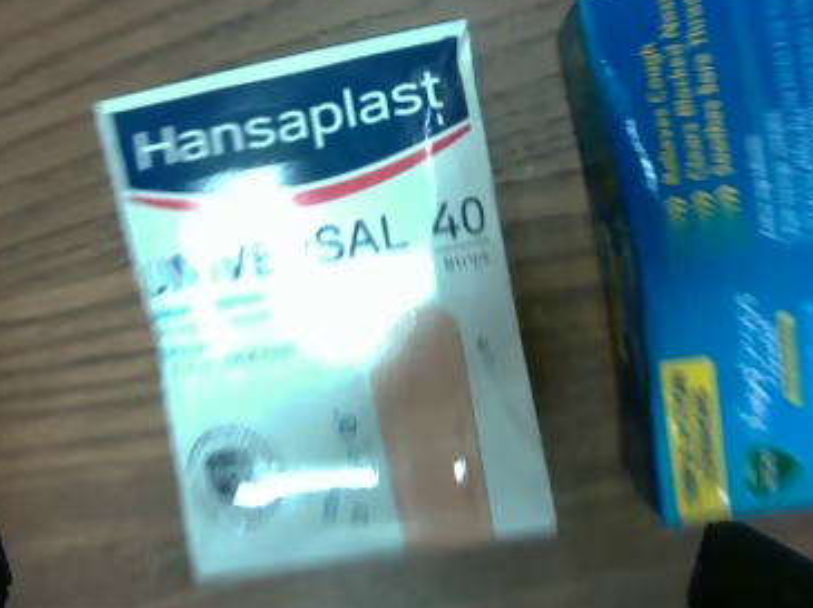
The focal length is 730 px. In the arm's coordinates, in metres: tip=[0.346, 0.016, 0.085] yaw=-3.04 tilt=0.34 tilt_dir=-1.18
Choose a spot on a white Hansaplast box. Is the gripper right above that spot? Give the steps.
White Hansaplast box: at (304, 177)
Going straight down, the gripper lands at: (367, 439)
Gap right in the image: about -0.014 m
Gap up in the image: about 0.055 m
Image right, in the arm's axes = (cos(yaw), sin(yaw)) = (cos(-3.04), sin(-3.04)) = (-0.995, -0.101)
Image up, in the arm's axes = (-sin(yaw), cos(yaw)) = (0.101, -0.995)
Move = gap right * image right + gap up * image up = -0.014 * (-0.995, -0.101) + 0.055 * (0.101, -0.995) = (0.019, -0.053) m
Target = tip + move = (0.346, 0.016) + (0.019, -0.053) = (0.365, -0.037) m
Length of the move = sqrt(0.019^2 + (-0.053)^2) = 0.056 m
Lined up (within 0.02 m)? 0.056 >= 0.02, so no
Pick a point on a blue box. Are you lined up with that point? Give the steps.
Blue box: at (802, 85)
Going straight down, the gripper lands at: (367, 439)
Gap right in the image: about 0.083 m
Gap up in the image: about 0.072 m
Image right, in the arm's axes = (cos(yaw), sin(yaw)) = (cos(-3.04), sin(-3.04)) = (-0.995, -0.101)
Image up, in the arm's axes = (-sin(yaw), cos(yaw)) = (0.101, -0.995)
Move = gap right * image right + gap up * image up = 0.083 * (-0.995, -0.101) + 0.072 * (0.101, -0.995) = (-0.075, -0.080) m
Target = tip + move = (0.346, 0.016) + (-0.075, -0.080) = (0.271, -0.064) m
Length of the move = sqrt((-0.075)^2 + (-0.080)^2) = 0.110 m
Lined up (within 0.02 m)? 0.110 >= 0.02, so no
